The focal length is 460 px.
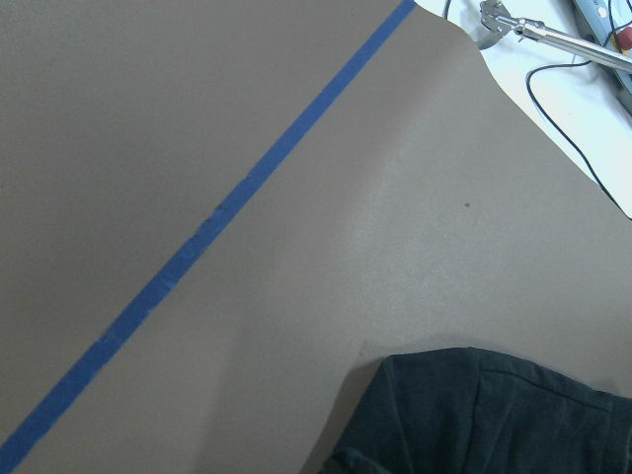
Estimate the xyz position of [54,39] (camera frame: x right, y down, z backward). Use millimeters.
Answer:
(-131, -101, -229)

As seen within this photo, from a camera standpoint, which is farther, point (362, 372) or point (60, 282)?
point (362, 372)

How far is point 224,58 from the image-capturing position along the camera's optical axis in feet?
0.876

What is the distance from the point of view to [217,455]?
0.208 metres

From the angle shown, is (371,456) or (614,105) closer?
(371,456)

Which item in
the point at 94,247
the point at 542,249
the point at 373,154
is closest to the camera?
the point at 94,247

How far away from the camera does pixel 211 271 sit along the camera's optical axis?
23.0 centimetres

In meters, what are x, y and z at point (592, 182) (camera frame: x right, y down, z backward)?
(0.230, -0.048, -0.383)

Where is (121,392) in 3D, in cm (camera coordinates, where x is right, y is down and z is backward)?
(-8.4, 6.6, -19.9)

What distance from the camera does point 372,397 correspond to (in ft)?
0.808

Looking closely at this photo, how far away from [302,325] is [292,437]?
2.16 inches

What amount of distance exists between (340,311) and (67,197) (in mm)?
147

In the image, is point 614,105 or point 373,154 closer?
point 373,154

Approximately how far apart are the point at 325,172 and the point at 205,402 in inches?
5.62

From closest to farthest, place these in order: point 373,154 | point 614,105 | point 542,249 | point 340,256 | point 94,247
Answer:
point 94,247, point 340,256, point 373,154, point 542,249, point 614,105

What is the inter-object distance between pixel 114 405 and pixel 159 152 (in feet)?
0.401

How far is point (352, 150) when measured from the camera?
0.287 m

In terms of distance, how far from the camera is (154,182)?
230 mm

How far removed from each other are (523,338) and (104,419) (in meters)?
0.253

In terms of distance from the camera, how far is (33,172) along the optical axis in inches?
8.21

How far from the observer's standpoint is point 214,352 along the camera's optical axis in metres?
0.220

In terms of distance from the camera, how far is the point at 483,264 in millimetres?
307

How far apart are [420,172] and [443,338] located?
10.8 centimetres
